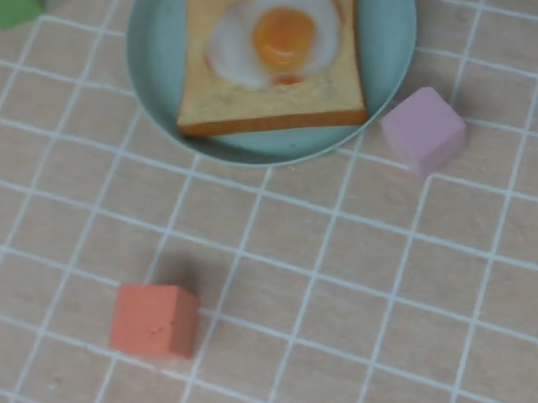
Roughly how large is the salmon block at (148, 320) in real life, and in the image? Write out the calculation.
Physical size ≈ 4.6 cm
Endpoints: (114, 318), (197, 323)
Size in the image = √((197 - 114)² + (323 - 318)²) = 83 px
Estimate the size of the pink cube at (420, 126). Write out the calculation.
Physical size ≈ 4.3 cm
Endpoints: (401, 102), (447, 160)
Size in the image = √((447 - 401)² + (160 - 102)²) = 74 px
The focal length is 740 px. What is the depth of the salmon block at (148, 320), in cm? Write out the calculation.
Depth = focal length × physical size / size in the image = 740 × 4.6 / 83 = 41.0 cm
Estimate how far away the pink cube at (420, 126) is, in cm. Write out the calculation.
Depth = focal length × physical size / size in the image = 740 × 4.3 / 74 = 43.0 cm
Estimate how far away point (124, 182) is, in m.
0.471
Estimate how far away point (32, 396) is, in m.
0.436
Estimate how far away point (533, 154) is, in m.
0.444
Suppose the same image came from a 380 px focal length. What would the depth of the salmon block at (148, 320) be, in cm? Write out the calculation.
Depth = focal length × physical size / size in the image = 380 × 4.6 / 83 = 21.1 cm
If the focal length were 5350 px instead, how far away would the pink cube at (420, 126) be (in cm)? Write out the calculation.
Depth = focal length × physical size / size in the image = 5350 × 4.3 / 74 = 310.9 cm
